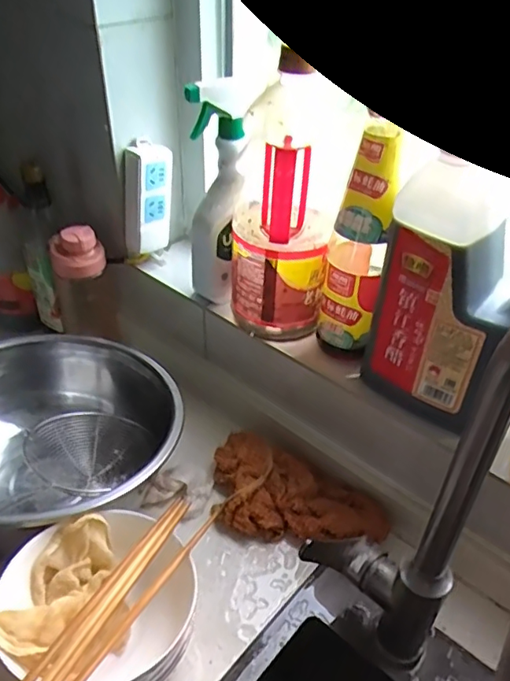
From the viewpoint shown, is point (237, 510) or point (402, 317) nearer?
point (402, 317)

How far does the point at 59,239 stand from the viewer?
71.3cm

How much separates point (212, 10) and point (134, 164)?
192 mm

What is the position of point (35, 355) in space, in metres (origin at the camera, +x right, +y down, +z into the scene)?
(-0.262, 0.018, 0.658)

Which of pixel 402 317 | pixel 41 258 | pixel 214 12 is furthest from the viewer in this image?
pixel 41 258

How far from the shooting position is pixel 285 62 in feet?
1.611

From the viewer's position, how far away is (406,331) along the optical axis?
0.505 meters

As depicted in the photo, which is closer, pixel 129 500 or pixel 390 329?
pixel 390 329

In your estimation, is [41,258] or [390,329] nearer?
[390,329]

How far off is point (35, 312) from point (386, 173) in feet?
1.878

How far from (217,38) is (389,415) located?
47.7 centimetres

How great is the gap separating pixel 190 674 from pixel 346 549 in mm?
178

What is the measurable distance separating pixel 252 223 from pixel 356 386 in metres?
0.213

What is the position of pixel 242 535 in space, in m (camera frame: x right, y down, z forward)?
(-0.013, 0.212, 0.596)

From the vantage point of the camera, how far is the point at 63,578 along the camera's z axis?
46.5 centimetres

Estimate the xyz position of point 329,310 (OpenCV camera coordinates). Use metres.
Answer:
(0.078, -0.031, 0.582)

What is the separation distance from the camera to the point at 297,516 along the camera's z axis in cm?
58.9

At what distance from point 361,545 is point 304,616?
0.347ft

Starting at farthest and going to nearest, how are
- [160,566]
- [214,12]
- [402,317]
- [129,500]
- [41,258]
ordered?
1. [41,258]
2. [214,12]
3. [129,500]
4. [402,317]
5. [160,566]

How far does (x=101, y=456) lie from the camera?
0.668 metres

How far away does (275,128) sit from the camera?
50.0cm

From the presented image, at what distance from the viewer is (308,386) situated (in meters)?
0.663

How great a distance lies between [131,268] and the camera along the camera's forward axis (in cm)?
75.8
